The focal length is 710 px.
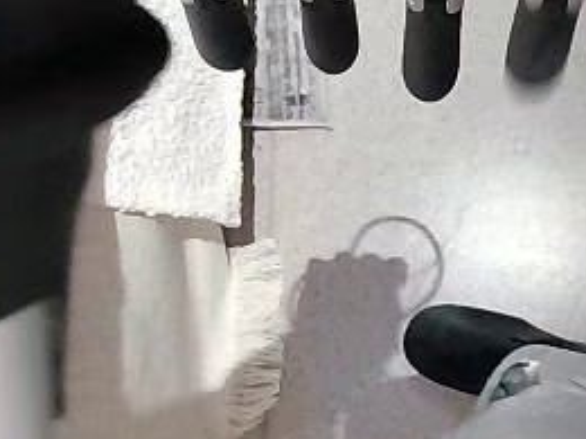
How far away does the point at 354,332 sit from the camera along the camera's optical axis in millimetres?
628

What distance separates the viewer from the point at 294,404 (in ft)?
2.080

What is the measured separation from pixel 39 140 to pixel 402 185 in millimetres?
557

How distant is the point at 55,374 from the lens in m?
0.123

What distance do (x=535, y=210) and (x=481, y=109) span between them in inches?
3.97

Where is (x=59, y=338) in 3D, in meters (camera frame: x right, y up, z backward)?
(-0.038, -0.020, -0.120)

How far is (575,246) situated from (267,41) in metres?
0.324

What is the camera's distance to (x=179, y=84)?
48.8 centimetres

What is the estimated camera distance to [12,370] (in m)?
0.110

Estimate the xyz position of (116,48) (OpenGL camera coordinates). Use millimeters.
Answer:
(-21, 20, -88)

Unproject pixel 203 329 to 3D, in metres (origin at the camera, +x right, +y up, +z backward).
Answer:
(-0.070, -0.088, -0.567)

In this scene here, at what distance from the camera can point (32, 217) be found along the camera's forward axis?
9.8 centimetres

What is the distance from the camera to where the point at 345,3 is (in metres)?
0.170

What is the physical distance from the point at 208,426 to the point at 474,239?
277mm

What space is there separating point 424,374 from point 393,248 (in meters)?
0.114

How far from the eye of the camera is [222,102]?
519 mm

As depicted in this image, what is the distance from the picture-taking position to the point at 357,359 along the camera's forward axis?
0.627 m
